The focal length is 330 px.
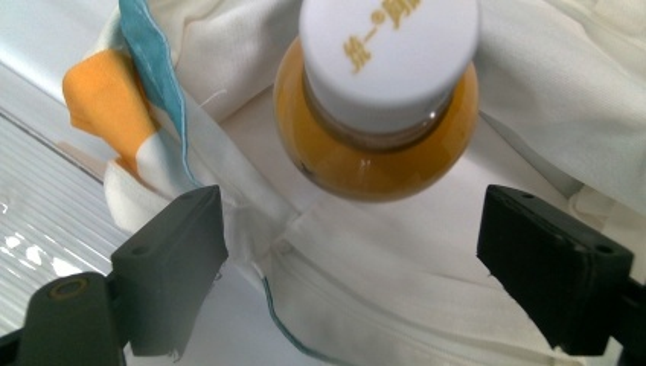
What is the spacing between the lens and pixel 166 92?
0.136 m

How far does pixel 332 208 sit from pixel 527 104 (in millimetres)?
124

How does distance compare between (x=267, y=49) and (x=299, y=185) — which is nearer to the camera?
(x=267, y=49)

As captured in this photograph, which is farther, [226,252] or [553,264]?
[226,252]

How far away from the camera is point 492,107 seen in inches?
6.52

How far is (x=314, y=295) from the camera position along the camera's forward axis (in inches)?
6.55

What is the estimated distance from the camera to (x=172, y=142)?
0.149 m

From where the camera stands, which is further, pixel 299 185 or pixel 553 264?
pixel 299 185

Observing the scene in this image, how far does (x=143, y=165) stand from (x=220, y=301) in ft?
0.407

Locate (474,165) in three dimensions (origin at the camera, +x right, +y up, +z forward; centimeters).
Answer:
(10.1, 1.1, 21.9)

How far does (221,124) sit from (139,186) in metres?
0.102

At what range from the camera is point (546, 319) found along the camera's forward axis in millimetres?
73

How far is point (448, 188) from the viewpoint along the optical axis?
0.221 m

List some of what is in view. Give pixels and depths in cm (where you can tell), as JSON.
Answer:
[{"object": "white cloth bag", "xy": [396, 304], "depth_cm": 17.3}, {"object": "orange bottle", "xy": [374, 144]}, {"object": "white cap", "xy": [389, 52], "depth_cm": 5.4}]

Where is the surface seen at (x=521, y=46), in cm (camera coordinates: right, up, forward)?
(7.8, 5.3, 12.8)

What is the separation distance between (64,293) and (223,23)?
0.126 m

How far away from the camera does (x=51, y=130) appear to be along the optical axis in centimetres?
22.1

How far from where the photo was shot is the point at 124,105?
138 millimetres
